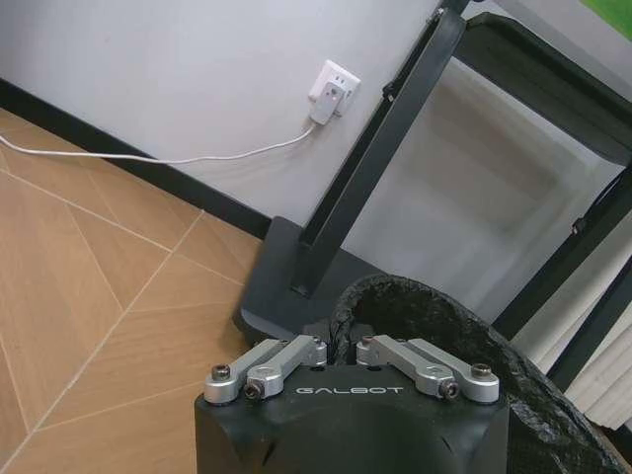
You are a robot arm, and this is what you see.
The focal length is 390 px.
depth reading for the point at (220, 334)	24 in
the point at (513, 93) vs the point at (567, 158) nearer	the point at (513, 93)
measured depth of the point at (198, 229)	34 in
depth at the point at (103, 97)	33 in
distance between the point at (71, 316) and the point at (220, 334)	8 in
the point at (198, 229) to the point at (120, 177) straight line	8 in
